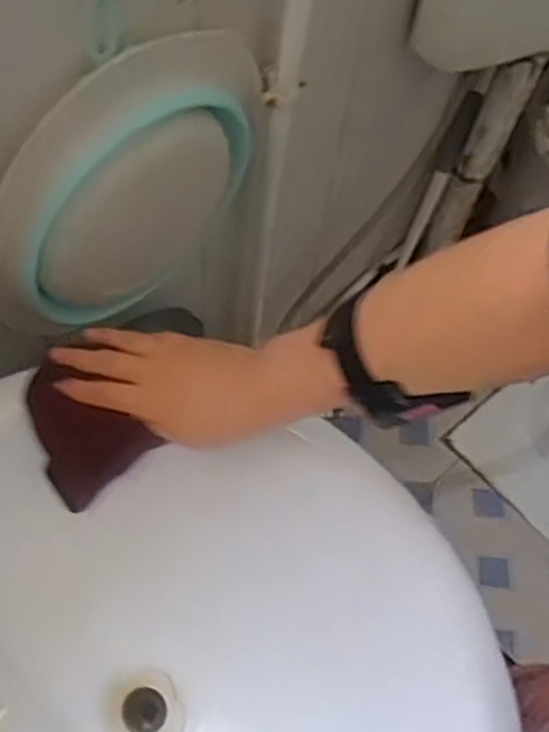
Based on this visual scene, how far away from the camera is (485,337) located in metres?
0.427

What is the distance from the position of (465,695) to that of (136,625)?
0.265m

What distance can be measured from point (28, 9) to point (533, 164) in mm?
713

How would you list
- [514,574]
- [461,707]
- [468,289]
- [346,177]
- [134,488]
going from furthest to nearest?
[514,574] > [346,177] > [134,488] > [461,707] > [468,289]

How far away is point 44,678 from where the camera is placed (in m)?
0.607

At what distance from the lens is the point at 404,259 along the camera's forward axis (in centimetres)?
127.1

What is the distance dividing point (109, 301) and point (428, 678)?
0.419 m

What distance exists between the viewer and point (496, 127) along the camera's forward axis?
1.023 metres

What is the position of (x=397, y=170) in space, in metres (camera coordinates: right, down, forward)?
(0.134, -0.215, 0.941)

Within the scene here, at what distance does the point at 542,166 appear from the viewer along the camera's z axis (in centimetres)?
112.7

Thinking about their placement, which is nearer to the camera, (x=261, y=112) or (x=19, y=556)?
(x=19, y=556)

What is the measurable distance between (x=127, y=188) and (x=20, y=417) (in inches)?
7.90

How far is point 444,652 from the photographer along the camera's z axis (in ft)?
1.972

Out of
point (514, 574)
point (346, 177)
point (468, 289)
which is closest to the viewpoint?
point (468, 289)

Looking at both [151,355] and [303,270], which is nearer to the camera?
[151,355]

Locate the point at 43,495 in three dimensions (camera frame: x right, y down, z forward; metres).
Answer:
(-0.189, 0.106, 0.628)

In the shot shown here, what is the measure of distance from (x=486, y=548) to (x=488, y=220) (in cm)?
46.2

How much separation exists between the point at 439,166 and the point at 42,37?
591mm

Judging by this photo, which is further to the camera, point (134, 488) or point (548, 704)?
point (548, 704)

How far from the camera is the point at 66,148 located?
584 millimetres

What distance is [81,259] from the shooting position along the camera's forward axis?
2.231ft

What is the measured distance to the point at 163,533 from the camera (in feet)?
2.172

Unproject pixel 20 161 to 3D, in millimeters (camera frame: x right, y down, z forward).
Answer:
(-185, -147, 578)
